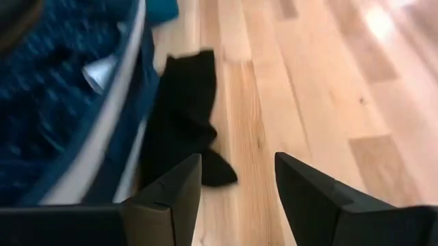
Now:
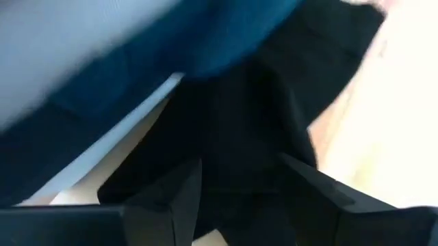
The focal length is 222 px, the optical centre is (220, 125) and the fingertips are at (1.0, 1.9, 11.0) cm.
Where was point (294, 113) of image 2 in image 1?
[199, 122]
